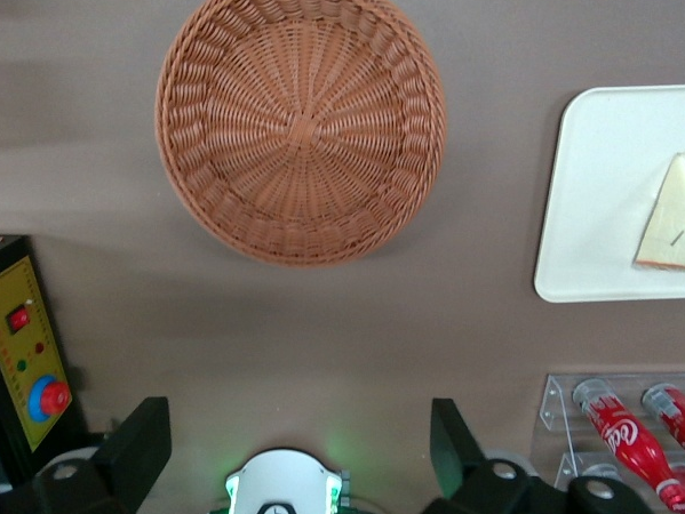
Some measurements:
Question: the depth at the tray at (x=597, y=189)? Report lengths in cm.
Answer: Looks like 53.4 cm.

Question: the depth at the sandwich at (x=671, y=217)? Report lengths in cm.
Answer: Looks like 55.0 cm.

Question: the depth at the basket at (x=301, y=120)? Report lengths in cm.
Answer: Looks like 48.4 cm.

